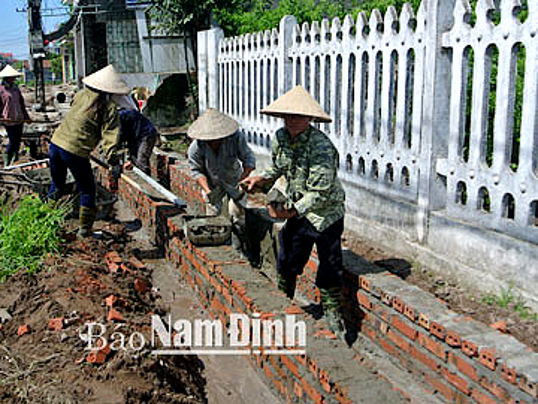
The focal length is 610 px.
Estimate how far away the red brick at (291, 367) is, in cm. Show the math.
Endpoints: (283, 355), (298, 377)
Real size ≈ 14.9 cm
Size in pixels = sqrt((298 - 283)^2 + (377 - 355)^2) = 27 px
Depth = focal length * real size / size in pixels = 610 * 14.9 / 27 = 336.6 cm
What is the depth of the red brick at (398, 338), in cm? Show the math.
Endpoints: (388, 330), (409, 348)
Real size ≈ 16.5 cm
Size in pixels = sqrt((409 - 388)^2 + (348 - 330)^2) = 28 px
Depth = focal length * real size / size in pixels = 610 * 16.5 / 28 = 359.5 cm
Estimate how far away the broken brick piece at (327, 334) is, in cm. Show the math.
Endpoints: (314, 333), (338, 336)
Real size ≈ 14.2 cm
Size in pixels = sqrt((338 - 314)^2 + (336 - 333)^2) = 24 px
Depth = focal length * real size / size in pixels = 610 * 14.2 / 24 = 360.9 cm
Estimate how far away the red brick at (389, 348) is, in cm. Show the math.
Endpoints: (377, 341), (401, 354)
Real size ≈ 16.6 cm
Size in pixels = sqrt((401 - 377)^2 + (354 - 341)^2) = 27 px
Depth = focal length * real size / size in pixels = 610 * 16.6 / 27 = 375.0 cm
